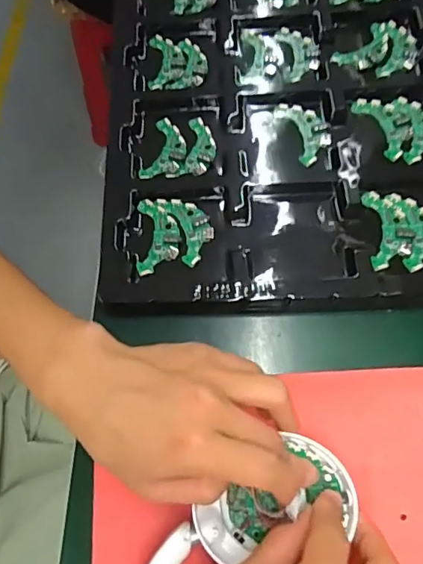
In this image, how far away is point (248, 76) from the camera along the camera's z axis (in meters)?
0.427

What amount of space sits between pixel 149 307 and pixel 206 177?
4.52 inches

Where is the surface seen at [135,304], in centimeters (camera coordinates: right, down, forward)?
(-5.6, 1.4, 36.6)

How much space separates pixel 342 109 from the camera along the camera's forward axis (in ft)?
1.349

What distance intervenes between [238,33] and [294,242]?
0.692ft

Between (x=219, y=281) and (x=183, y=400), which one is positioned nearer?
(x=183, y=400)

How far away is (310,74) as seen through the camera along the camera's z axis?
428 millimetres

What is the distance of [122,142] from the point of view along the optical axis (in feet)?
1.336

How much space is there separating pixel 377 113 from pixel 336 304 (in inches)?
6.76

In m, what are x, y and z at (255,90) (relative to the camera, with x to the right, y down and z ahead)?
(0.039, -0.169, 0.418)

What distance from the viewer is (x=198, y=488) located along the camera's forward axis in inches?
11.59

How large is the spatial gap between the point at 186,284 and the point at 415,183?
0.643 ft

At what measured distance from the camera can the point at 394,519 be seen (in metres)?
0.339

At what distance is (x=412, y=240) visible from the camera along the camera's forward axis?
37.9 centimetres

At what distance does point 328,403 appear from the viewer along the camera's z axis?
1.187ft

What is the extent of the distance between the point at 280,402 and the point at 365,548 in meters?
0.088

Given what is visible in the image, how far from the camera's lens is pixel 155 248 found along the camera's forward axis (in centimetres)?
38.3

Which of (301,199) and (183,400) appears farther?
(301,199)

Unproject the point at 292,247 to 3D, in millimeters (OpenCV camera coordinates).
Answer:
(62, -30, 385)

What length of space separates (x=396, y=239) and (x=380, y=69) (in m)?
0.161
